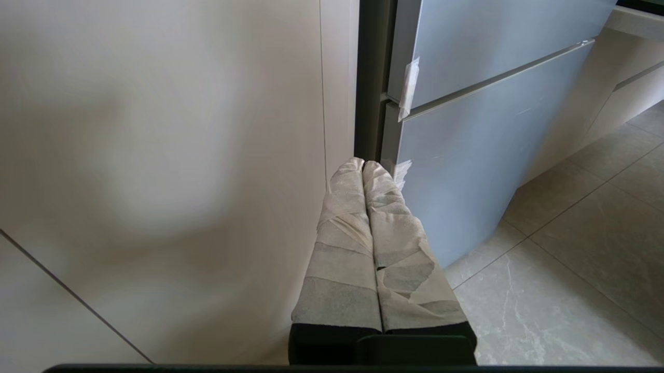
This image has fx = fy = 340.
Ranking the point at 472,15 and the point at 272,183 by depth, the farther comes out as the point at 272,183.
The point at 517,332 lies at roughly 42.5 inches from the camera.
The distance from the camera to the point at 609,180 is 59.2 inches.
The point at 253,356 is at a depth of 40.2 inches.
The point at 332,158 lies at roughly 26.0 inches from the camera.
